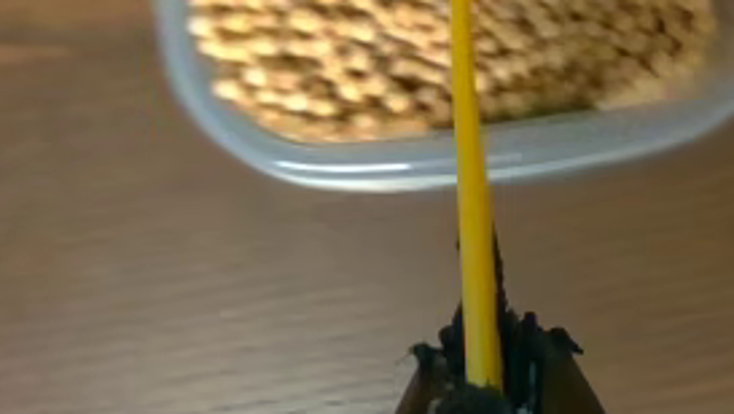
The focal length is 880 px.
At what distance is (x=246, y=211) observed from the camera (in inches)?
11.37

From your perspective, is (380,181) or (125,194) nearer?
(380,181)

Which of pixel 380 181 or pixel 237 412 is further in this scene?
pixel 237 412

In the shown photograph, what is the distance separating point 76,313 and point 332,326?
3.20 inches

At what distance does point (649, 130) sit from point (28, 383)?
20.9cm

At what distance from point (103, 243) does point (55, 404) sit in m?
0.05

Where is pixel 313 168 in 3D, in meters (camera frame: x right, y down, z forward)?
(-0.012, -0.010, 0.216)

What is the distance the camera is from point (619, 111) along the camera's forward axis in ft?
0.70

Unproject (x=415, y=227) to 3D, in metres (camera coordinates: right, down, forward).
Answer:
(0.016, 0.006, 0.284)

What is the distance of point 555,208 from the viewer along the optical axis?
280 millimetres

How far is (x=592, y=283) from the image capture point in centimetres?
28.0

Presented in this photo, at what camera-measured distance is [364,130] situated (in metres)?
0.22

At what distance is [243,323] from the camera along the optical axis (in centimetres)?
29.0

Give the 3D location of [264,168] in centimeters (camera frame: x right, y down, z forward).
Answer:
(-2.4, -1.0, 21.6)

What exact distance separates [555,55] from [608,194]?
6.3 cm

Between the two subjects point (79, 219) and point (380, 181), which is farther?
point (79, 219)

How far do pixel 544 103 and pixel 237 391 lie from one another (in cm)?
13.6

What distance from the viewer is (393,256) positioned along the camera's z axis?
0.28m

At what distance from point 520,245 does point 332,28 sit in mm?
101

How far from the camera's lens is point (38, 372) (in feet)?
0.97

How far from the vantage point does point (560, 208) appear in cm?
28.0
